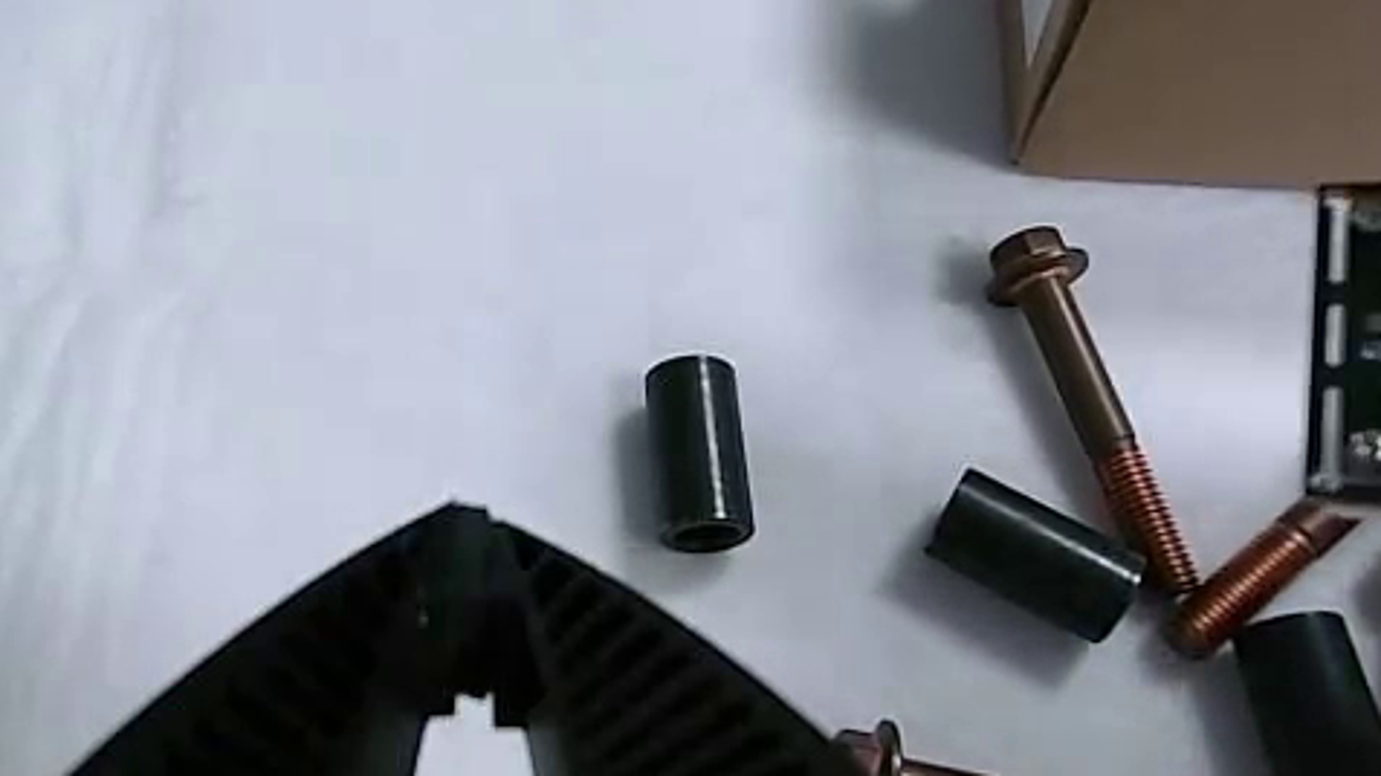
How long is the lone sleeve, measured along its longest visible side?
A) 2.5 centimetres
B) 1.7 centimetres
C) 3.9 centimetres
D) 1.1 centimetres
C
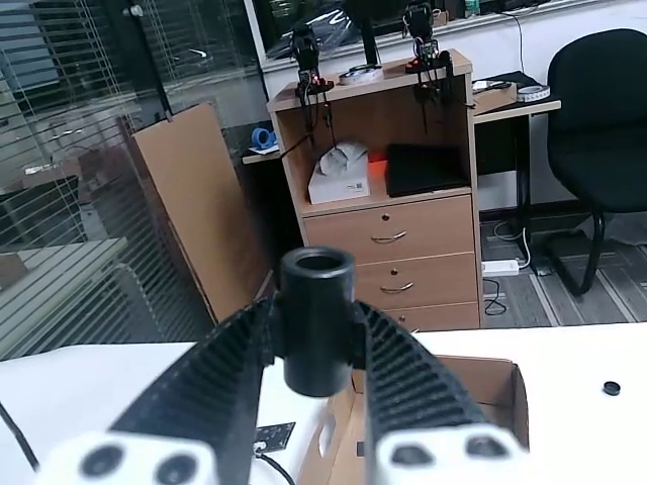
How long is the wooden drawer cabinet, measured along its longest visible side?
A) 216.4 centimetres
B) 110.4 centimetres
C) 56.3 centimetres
C
